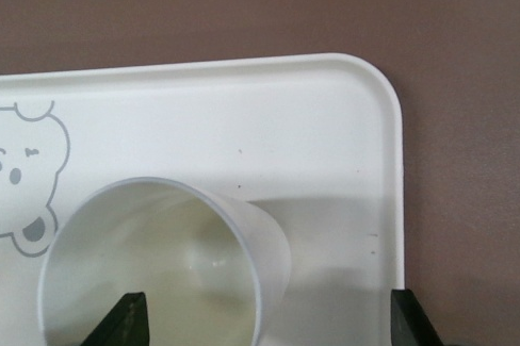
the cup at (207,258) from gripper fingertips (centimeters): 6
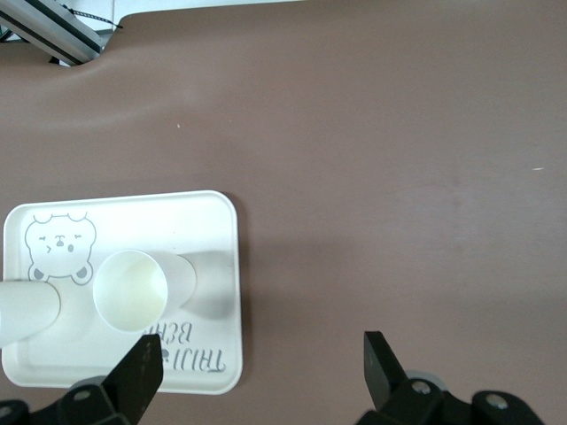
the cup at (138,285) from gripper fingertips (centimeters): 28
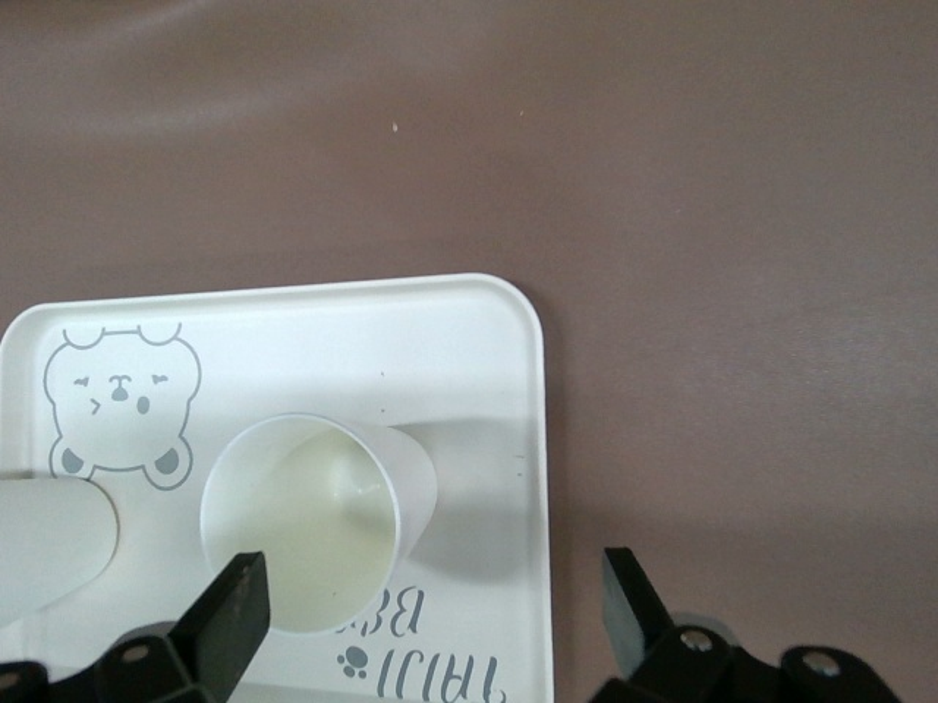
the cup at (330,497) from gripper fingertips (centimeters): 13
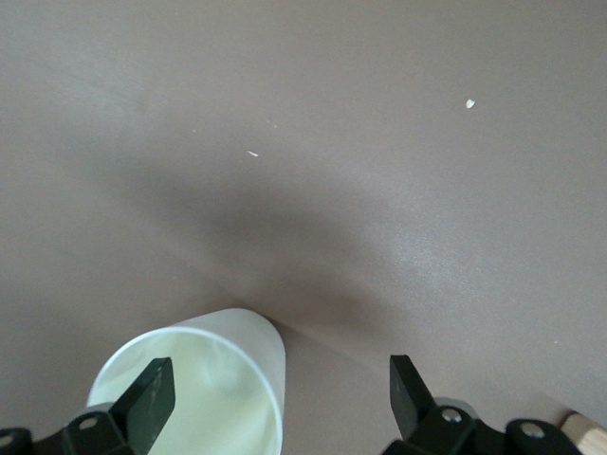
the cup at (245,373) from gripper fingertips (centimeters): 6
